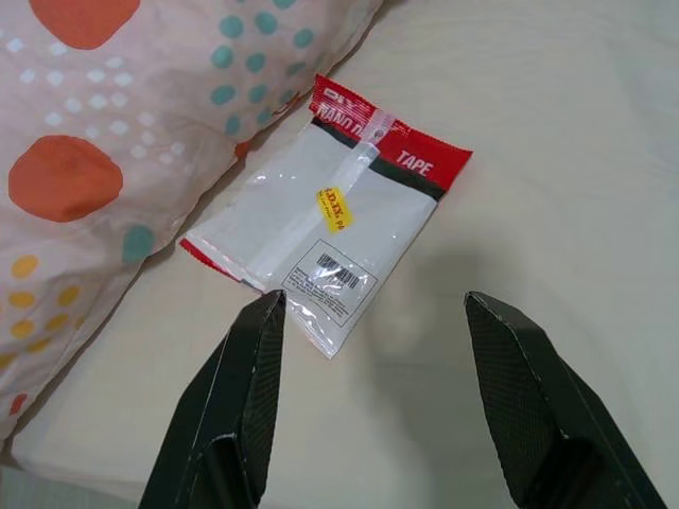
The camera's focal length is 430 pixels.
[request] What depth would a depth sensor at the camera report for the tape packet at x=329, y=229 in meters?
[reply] 0.300
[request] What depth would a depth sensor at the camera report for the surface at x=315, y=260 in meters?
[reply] 0.293
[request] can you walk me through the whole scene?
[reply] a white plastic packet with a red top, a dark stripe and the word tape on it is lying on a pale cream sheet. a light pink pillow with colourful spots is on the left, partly out of view. two black gripper fingers reach in from the bottom, open and not holding anything.
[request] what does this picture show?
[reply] a gripper's open black fingers near a red and white packet lying on a pale sheet beside a spotted pillow.
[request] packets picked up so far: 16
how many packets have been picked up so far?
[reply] 16 packets have been picked up so far.
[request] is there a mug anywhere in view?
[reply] no, there's no mug
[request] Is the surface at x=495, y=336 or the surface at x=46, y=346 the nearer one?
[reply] surface at x=495, y=336
